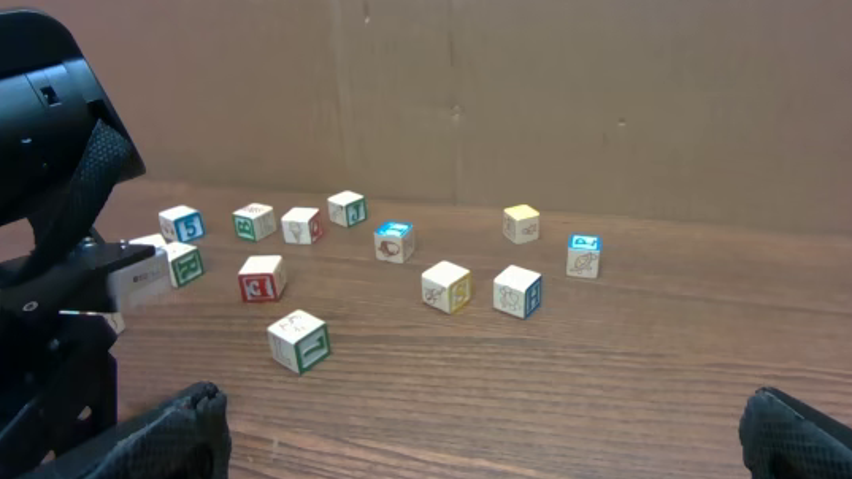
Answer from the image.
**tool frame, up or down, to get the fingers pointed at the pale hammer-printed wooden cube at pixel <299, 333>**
down

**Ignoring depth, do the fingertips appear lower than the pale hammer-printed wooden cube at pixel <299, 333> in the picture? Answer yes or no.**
yes

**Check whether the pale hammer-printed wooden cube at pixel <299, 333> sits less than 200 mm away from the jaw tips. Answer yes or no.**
no

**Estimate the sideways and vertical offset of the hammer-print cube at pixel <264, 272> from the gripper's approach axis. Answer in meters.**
left by 0.203 m, down by 0.151 m

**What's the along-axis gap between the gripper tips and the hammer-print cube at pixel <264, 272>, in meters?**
roughly 0.313 m

